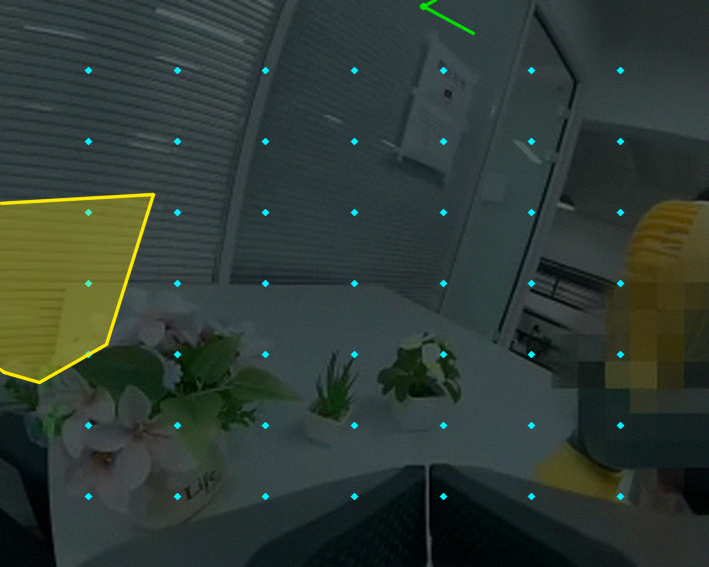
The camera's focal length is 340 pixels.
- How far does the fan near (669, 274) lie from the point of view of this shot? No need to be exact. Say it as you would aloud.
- Ten centimetres.
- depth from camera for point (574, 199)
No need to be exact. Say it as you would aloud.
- Three hundred eighty centimetres.
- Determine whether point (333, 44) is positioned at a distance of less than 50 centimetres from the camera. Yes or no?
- No.
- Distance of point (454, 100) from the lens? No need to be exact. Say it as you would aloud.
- One hundred twenty-five centimetres.
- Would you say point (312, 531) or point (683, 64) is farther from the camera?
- Point (683, 64).
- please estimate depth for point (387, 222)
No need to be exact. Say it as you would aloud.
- One hundred twenty-seven centimetres.
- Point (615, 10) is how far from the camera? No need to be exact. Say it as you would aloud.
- One hundred eighty centimetres.
